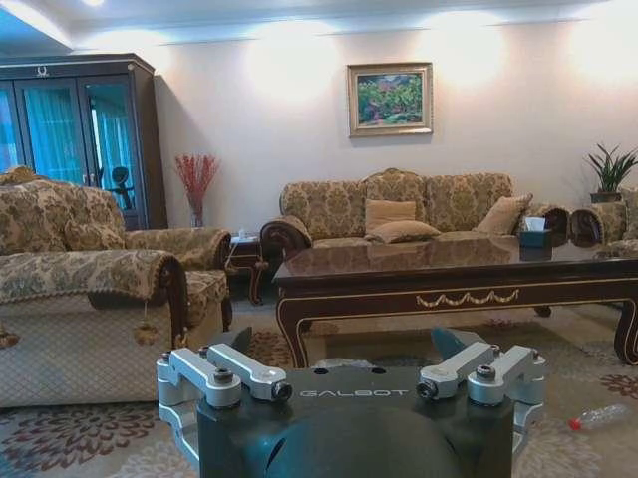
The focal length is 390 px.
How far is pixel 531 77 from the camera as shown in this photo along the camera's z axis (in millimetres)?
3691

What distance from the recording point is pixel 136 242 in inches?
93.10

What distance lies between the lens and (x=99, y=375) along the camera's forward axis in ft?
5.18

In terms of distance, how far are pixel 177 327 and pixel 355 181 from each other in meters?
2.34

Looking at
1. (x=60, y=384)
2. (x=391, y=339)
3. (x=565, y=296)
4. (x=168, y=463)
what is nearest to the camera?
(x=168, y=463)

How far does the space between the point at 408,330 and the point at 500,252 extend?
29.66 inches

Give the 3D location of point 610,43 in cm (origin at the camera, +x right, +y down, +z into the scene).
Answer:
(267.5, -190.1, 366.7)

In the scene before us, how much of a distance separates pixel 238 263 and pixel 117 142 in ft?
5.13

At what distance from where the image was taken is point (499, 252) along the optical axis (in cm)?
198.9

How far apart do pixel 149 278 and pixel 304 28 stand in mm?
3098

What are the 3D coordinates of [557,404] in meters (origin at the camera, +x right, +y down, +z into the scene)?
(0.902, 0.615, 1.515)

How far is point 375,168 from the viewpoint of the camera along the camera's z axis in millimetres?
3778

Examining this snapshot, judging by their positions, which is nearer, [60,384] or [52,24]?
[60,384]

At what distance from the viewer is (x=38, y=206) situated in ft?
5.61

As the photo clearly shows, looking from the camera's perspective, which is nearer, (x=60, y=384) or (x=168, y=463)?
(x=168, y=463)

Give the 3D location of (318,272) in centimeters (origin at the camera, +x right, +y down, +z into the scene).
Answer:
(-2.4, 11.8, 175.5)

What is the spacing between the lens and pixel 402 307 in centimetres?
174.1

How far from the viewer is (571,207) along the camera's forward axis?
3802mm

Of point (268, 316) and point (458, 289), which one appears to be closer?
point (458, 289)

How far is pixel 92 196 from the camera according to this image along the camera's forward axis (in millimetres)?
2160

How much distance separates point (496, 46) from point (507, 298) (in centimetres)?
295.4

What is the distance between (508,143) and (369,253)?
2419 mm

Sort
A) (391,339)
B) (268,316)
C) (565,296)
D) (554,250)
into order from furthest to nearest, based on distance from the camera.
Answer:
(268,316)
(391,339)
(554,250)
(565,296)
